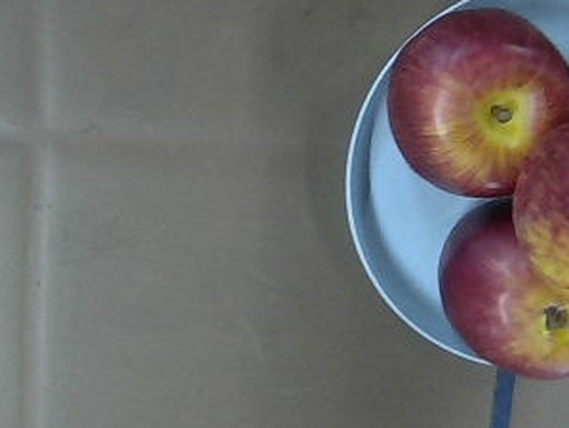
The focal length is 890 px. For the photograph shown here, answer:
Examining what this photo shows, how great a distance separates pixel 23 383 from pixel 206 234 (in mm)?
118

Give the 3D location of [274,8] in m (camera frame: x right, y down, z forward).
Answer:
(-0.004, -0.094, 0.404)

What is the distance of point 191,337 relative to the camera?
43.7 centimetres

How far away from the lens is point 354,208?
41.0cm

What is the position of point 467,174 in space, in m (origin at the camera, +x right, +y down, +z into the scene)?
(0.072, -0.016, 0.355)

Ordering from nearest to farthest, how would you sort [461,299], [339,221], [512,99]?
[512,99]
[461,299]
[339,221]

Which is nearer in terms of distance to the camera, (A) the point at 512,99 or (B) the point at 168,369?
(A) the point at 512,99

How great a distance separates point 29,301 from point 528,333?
0.757 ft

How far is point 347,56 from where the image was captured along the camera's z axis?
0.41m

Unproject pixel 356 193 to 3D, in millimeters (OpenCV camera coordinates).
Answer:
(33, -10, 411)

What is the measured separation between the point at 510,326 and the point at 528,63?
0.11 m

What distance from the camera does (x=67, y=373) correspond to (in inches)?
17.19

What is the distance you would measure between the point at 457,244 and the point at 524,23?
0.10m

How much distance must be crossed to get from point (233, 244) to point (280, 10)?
0.11m

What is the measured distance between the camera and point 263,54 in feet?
1.34

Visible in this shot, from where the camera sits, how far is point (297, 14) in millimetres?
405

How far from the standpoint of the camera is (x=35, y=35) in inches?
15.71

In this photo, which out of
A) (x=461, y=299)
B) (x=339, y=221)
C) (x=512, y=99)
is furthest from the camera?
(x=339, y=221)

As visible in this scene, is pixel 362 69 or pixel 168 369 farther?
pixel 168 369

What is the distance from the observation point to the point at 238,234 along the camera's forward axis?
1.399ft

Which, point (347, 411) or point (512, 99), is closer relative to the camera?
point (512, 99)

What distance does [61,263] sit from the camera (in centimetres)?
42.4

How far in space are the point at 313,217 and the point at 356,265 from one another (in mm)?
32
